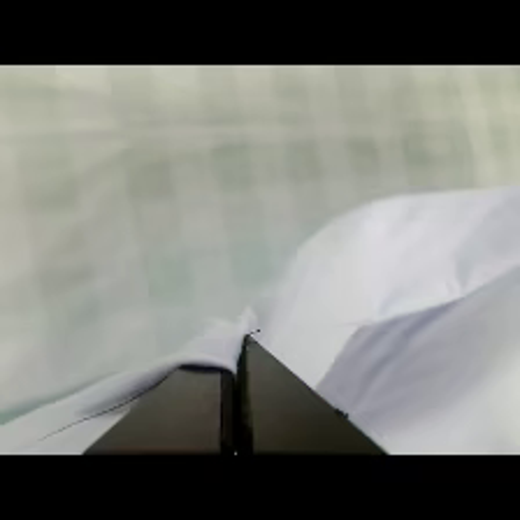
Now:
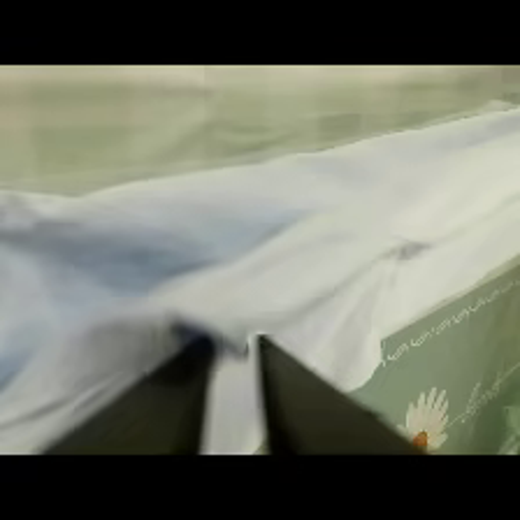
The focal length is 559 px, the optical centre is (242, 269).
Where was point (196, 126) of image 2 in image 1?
[116, 157]
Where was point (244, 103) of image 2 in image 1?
[150, 142]
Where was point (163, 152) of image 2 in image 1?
[95, 171]
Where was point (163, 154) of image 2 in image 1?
[96, 172]
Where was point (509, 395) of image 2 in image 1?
out of view
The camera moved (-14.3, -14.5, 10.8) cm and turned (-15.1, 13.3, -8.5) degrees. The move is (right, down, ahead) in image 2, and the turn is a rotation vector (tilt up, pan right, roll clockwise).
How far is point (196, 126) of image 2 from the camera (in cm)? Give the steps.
In image 1: (116, 157)
Lens distortion: small
With the camera's turn undone = (116, 157) rotated by (15.1, -13.3, 8.5) degrees = (-18, -60)
Parallax in x = -18 − 196 = -214 px
Pixels from centre = -18 − 242 = -260 px
Depth = (focal length × move right − pixels from centre × move ahead) / parallax = (559 × (-14.3) − (-260) × 10.8) / (-214) = (-7993.7 − (-2808)) / (-214) = -5185.7 / (-214) = 24.2 cm
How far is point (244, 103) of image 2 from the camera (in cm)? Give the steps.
In image 1: (150, 142)
Lens distortion: small
With the camera's turn undone = (150, 142) rotated by (15.1, -13.3, 8.5) degrees = (26, -69)
Parallax in x = 26 − 244 = -218 px
Pixels from centre = 26 − 242 = -216 px
Depth = (focal length × move right − pixels from centre × move ahead) / parallax = (559 × (-14.3) − (-216) × 10.8) / (-218) = (-7993.7 − (-2332.8)) / (-218) = -5660.9 / (-218) = 26.0 cm
